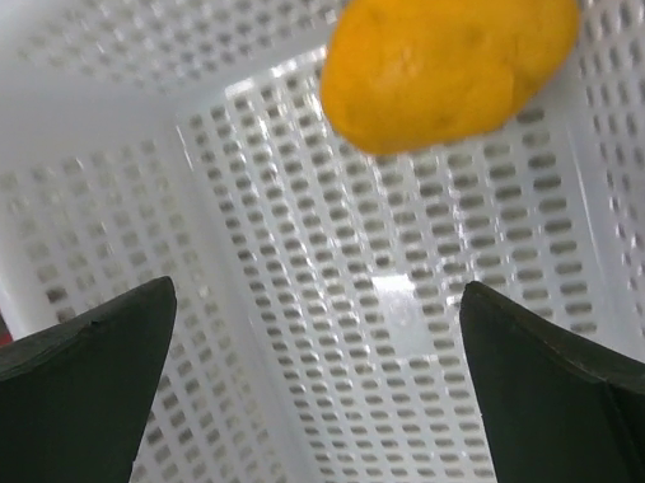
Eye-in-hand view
nearer the camera, the orange at (449, 42) or the point at (286, 172): The orange at (449, 42).
the point at (176, 126) z distance from camera: 10 in.
the point at (630, 145) or the point at (197, 345) in front: The point at (630, 145).
